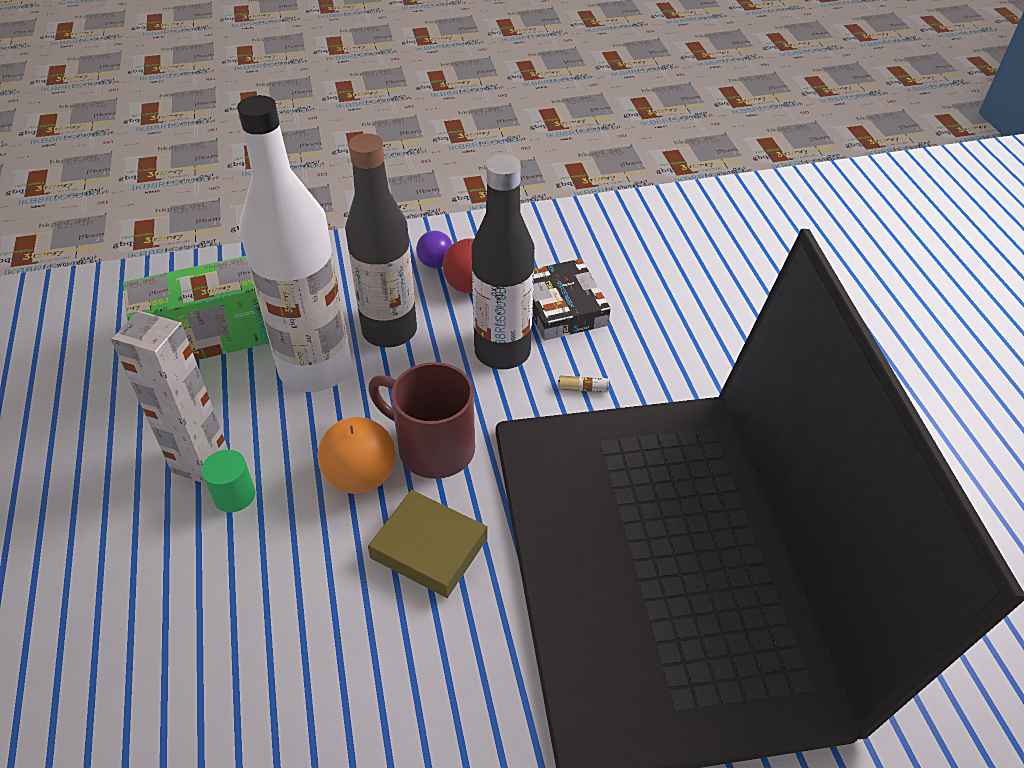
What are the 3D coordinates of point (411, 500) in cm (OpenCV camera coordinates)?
(-8.9, 10.3, 79.8)

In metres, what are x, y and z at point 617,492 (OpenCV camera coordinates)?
(0.096, 0.099, 0.817)

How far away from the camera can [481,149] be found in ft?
7.787

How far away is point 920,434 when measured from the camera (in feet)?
1.977

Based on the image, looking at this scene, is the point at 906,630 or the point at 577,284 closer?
the point at 906,630

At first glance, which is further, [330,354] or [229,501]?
[330,354]

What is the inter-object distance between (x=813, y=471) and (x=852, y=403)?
0.256 ft

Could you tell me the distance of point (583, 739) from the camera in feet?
2.196

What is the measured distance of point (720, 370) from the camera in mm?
936

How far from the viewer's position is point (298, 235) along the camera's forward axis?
77.2cm

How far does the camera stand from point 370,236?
845 mm

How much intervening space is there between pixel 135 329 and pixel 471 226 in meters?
0.474

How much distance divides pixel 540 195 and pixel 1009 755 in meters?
1.763

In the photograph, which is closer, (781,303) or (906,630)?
(906,630)

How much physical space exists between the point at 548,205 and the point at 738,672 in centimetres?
62.5

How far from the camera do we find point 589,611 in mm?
739

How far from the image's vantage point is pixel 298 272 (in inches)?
31.29
